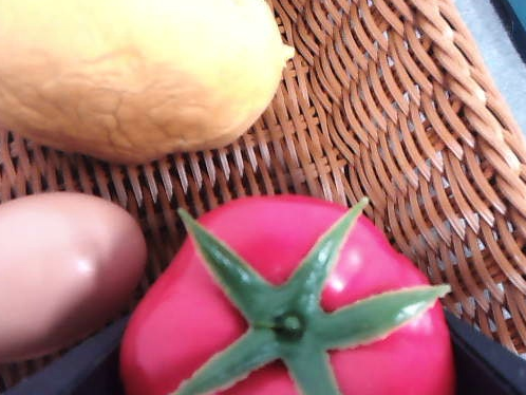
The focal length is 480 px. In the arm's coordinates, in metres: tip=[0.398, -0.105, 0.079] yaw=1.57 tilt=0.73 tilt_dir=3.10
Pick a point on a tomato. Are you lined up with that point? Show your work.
Tomato: pixel (286, 337)
Spot straight below the gripper: (292, 324)
Gap right in the picture ≈ -0.003 m
Gap up in the picture ≈ -0.008 m
Picture right, in the arm's axes = (cos(yaw), sin(yaw)) = (cos(1.57), sin(1.57)) = (0.001, 1.000)
Picture up, in the arm's axes = (-sin(yaw), cos(yaw)) = (-1.000, 0.001)
Move = gap right × picture right + gap up × picture up = -0.003 × (0.001, 1.000) + (-0.008) × (-1.000, 0.001) = (0.008, -0.003) m
Target = tip + move = (0.398, -0.105) + (0.008, -0.003) = (0.406, -0.108) m
Distance to move = √(0.008² + (-0.003)²) = 0.009 m
Lined up (within 0.02 m)? 0.009 < 0.02, so yes
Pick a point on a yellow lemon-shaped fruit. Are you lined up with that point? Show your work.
Yellow lemon-shaped fruit: pixel (117, 51)
Spot straight below the gripper: (292, 324)
Gap right in the picture ≈ -0.046 m
Gap up in the picture ≈ 0.066 m
Picture right, in the arm's axes = (cos(yaw), sin(yaw)) = (cos(1.57), sin(1.57)) = (0.001, 1.000)
Picture up, in the arm's axes = (-sin(yaw), cos(yaw)) = (-1.000, 0.001)
Move = gap right × picture right + gap up × picture up = -0.046 × (0.001, 1.000) + 0.066 × (-1.000, 0.001) = (-0.066, -0.046) m
Target = tip + move = (0.398, -0.105) + (-0.066, -0.046) = (0.332, -0.151) m
Distance to move = √((-0.066)² + (-0.046)²) = 0.080 m
Lined up (within 0.02 m)? 0.080 ≥ 0.02, so no
